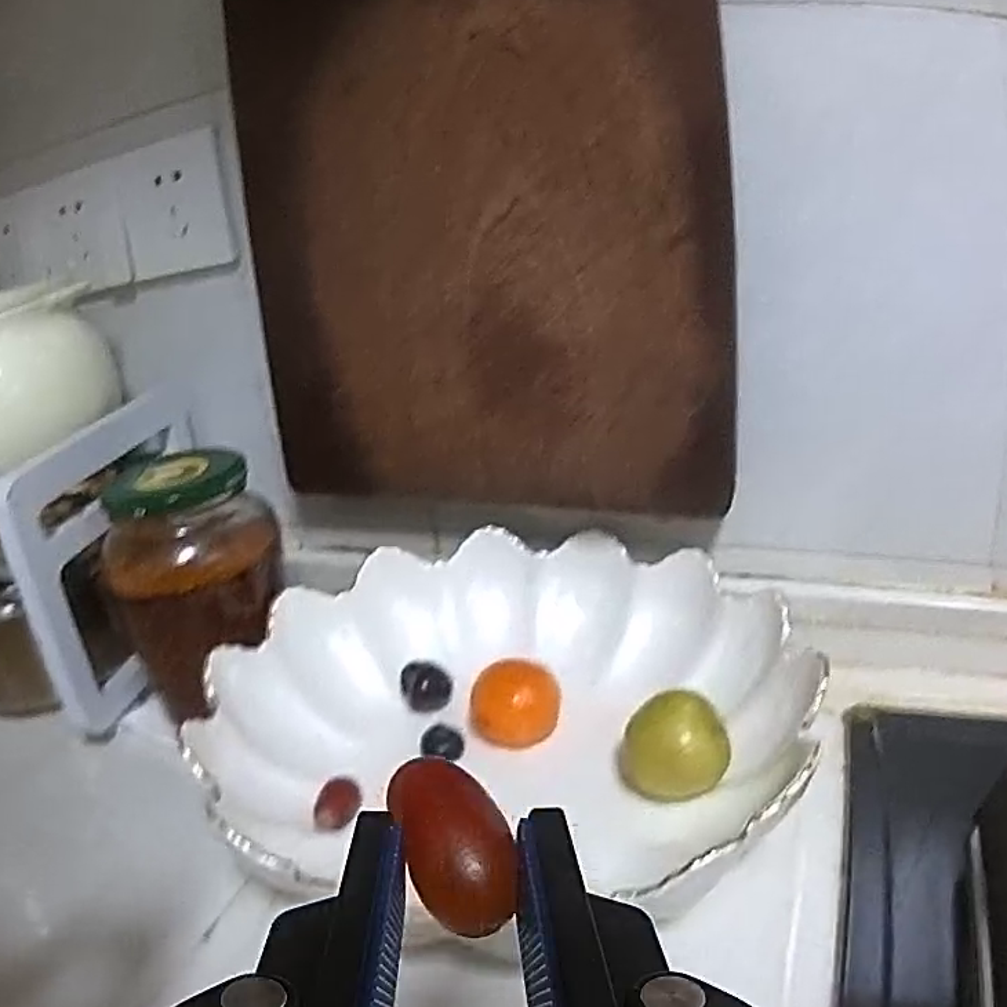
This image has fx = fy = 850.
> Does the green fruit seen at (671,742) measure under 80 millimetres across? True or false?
true
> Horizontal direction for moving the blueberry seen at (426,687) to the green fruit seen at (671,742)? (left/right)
right
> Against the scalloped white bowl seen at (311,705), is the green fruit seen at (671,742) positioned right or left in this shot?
right
